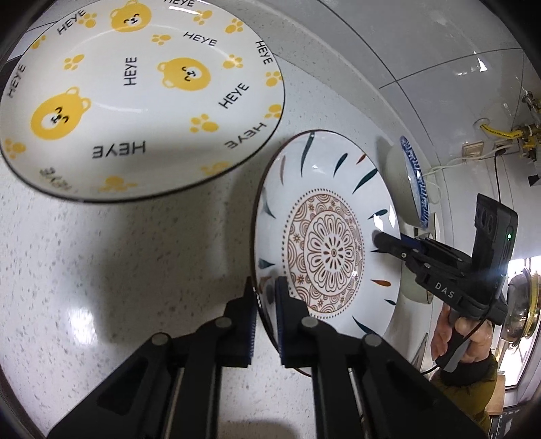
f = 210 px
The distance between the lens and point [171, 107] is 11 centimeters.
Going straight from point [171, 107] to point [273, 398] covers 23 centimeters.
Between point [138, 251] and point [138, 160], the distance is 5 centimeters.
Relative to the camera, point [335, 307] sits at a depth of 17 centimeters.
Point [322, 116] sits 21 centimeters from the camera.
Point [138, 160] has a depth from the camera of 9 centimeters.
